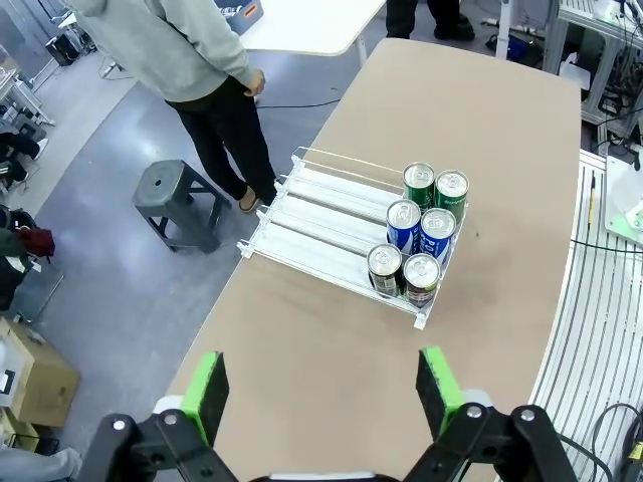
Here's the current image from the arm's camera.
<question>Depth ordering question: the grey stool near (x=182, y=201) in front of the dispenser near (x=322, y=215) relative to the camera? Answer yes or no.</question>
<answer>No</answer>
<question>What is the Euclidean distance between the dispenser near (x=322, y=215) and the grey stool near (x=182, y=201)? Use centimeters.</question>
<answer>Estimated: 106.1 centimeters.</answer>
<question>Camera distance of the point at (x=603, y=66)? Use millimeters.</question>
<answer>The camera is 1214 millimeters from the point at (x=603, y=66).</answer>
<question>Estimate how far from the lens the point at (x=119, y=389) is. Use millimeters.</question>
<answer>1570 millimeters, roughly.</answer>
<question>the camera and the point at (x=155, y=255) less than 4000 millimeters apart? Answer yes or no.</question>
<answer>Yes</answer>
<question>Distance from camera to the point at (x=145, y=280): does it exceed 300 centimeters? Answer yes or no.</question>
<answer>No</answer>
